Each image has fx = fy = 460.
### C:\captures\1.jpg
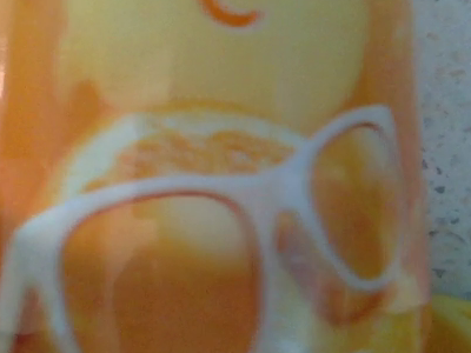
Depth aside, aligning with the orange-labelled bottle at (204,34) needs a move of 0.3 cm to the left and 5.9 cm up.
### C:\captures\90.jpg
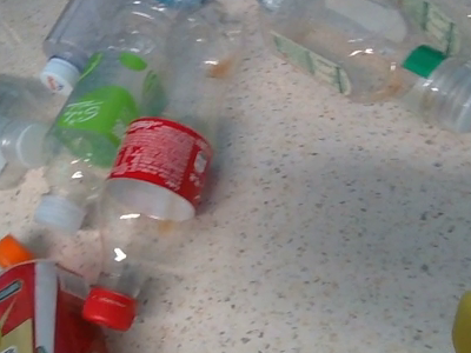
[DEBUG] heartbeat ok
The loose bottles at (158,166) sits 19.5 cm from the gripper's fingertips.
